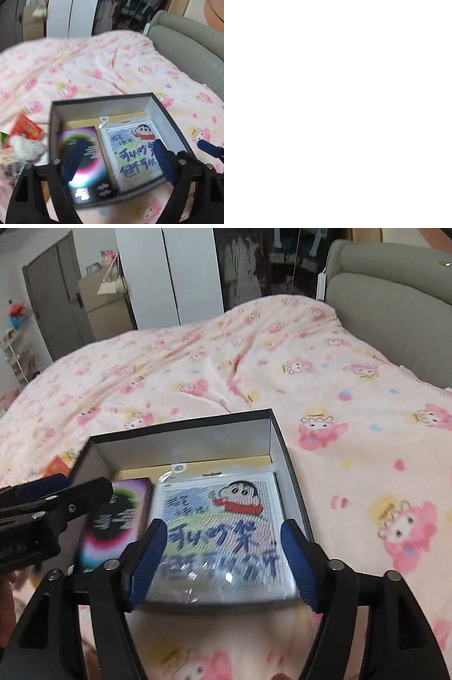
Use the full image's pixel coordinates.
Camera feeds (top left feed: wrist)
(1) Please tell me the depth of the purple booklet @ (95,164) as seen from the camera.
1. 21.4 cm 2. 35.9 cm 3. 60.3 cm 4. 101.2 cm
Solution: 1.
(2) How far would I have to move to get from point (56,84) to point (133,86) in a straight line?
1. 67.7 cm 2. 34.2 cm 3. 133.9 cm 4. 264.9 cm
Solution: 2.
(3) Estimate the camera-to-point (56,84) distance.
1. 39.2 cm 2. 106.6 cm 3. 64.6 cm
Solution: 1.
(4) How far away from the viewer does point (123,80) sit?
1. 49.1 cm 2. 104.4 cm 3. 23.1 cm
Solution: 1.
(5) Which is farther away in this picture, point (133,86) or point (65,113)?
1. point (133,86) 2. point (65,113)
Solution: 1.
